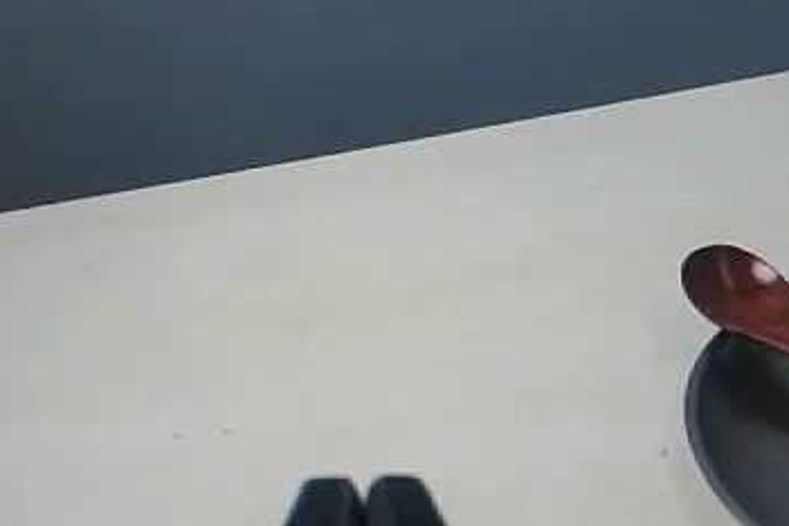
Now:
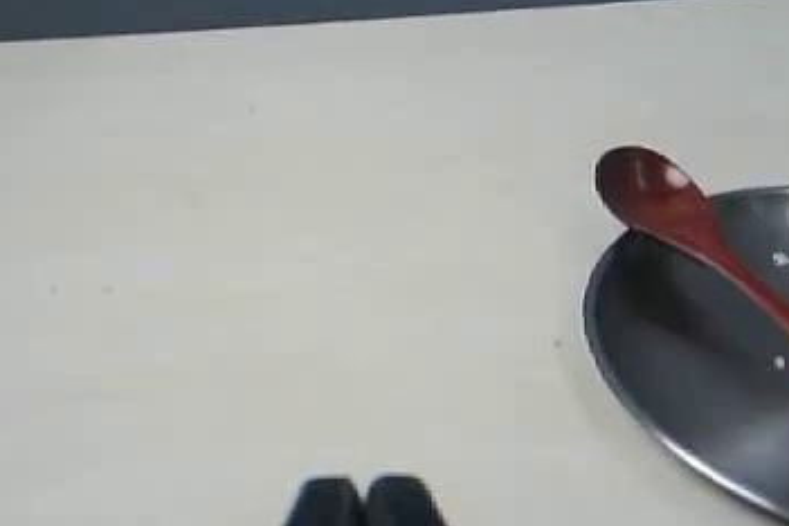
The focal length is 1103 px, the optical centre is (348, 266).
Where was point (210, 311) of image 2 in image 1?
[320, 447]
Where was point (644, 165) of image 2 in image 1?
[729, 263]
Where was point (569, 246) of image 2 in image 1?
[672, 351]
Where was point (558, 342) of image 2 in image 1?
[664, 452]
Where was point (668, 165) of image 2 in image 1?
[755, 260]
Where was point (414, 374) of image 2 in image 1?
[522, 496]
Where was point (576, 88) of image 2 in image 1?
[655, 185]
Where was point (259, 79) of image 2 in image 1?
[347, 208]
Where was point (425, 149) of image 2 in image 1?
[513, 262]
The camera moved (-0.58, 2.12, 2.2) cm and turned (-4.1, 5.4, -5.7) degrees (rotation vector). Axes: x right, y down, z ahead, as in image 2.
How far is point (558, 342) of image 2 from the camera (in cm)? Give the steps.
In image 1: (664, 452)
Lens distortion: small
Without the rotation = (664, 452) rotated by (4.1, -5.4, 5.7) degrees = (536, 393)
Shift in y = 393 - 342 = 51 px
Pixels from centre = 393 - 266 = 127 px
Depth = (focal length * move down - pixels from centre * move ahead) / shift = (1103 * 2.12 - 127 * 2.2) / 51 = (2338.36 - 279.4) / 51 = 2058.96 / 51 = 40.4 cm
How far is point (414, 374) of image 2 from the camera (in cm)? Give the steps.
In image 1: (522, 496)
Lens distortion: small
Without the rotation = (522, 496) rotated by (4.1, -5.4, 5.7) degrees = (396, 424)
Shift in y = 424 - 374 = 50 px
Pixels from centre = 424 - 266 = 158 px
Depth = (focal length * move down - pixels from centre * move ahead) / shift = (1103 * 2.12 - 158 * 2.2) / 50 = (2338.36 - 347.6) / 50 = 1990.76 / 50 = 39.8 cm
